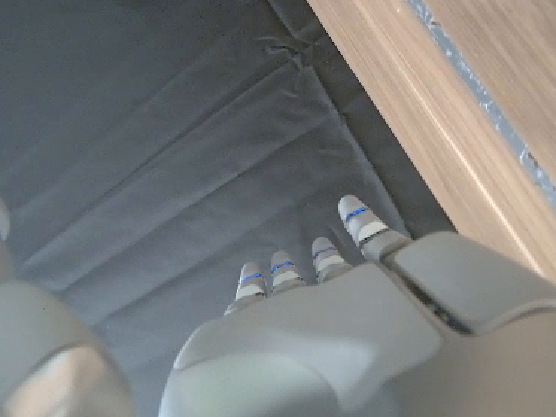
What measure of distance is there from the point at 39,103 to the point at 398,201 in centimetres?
65.9

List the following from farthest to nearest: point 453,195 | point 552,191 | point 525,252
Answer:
1. point 453,195
2. point 525,252
3. point 552,191

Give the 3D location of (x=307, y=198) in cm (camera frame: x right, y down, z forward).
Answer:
(4.6, -1.4, 52.3)

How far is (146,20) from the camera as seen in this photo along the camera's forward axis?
1.913 feet

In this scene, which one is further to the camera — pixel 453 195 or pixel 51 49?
pixel 51 49

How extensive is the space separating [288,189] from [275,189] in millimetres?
22

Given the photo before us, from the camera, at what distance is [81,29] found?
1.996ft

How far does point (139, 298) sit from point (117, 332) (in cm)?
7.0

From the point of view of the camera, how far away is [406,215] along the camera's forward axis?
1.623ft

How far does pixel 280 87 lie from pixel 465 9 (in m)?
0.361

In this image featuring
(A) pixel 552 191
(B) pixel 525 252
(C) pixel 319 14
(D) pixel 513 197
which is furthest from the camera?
(C) pixel 319 14

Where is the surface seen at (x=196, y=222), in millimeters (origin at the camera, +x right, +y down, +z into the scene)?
(-137, 21, 557)

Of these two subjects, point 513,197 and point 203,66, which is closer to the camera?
point 513,197

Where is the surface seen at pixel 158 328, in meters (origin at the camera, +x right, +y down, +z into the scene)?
(-0.201, 0.186, 0.565)

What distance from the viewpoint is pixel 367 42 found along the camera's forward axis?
380mm

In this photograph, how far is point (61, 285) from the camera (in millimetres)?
603

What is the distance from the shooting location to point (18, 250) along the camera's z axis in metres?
0.623

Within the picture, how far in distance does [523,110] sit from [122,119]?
579mm

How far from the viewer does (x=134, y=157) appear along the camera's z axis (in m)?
0.582

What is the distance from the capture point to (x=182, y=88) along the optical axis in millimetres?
567

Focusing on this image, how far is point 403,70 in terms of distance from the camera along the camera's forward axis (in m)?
0.332

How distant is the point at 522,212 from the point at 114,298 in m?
0.593

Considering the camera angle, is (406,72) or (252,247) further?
(252,247)
